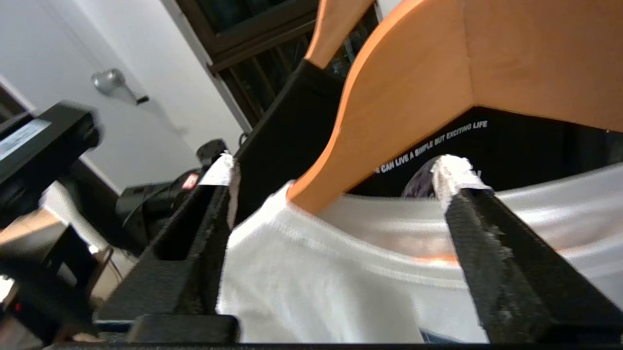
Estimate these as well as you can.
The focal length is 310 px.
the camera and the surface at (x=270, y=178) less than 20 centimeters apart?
No.
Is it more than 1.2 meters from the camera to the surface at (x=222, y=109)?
Yes.
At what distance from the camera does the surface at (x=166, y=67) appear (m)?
1.398 meters.
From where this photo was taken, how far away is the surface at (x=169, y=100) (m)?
1.493 meters.
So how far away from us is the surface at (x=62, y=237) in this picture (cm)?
101.4 centimeters.
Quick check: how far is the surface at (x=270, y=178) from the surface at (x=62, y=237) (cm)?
105.0 centimeters.
